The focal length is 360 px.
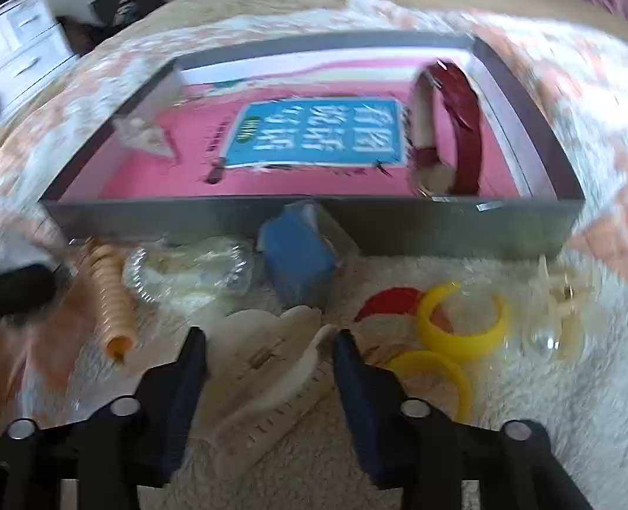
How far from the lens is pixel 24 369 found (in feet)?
0.469

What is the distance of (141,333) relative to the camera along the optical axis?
5.83 inches

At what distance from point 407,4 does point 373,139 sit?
0.448 meters

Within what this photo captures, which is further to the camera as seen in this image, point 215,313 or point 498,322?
point 215,313

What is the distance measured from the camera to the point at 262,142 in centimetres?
23.7

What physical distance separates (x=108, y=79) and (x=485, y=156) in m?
0.519

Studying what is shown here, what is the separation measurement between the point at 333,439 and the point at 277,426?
0.068ft

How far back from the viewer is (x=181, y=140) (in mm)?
262

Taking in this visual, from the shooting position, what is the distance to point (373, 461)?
0.223 ft

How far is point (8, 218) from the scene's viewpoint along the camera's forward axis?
22.9 cm

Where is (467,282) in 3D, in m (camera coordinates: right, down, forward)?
(0.070, 0.012, 0.152)

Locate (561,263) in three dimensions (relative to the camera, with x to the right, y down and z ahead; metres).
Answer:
(0.125, 0.005, 0.150)

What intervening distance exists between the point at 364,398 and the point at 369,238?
0.289 feet

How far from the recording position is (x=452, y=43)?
0.889ft

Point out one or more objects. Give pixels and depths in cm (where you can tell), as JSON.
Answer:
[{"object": "blue box", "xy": [299, 258], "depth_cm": 12.8}, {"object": "orange spiral tie", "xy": [111, 303]}, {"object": "white hair clip", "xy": [278, 367], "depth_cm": 11.8}, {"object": "red-strapped watch", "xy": [446, 138]}, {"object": "grey box", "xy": [418, 221], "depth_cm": 14.8}, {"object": "clear packet", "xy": [146, 136]}]

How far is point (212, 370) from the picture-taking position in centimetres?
11.1

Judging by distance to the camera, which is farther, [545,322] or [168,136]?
[168,136]

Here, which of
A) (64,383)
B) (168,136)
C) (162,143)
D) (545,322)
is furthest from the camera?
(168,136)
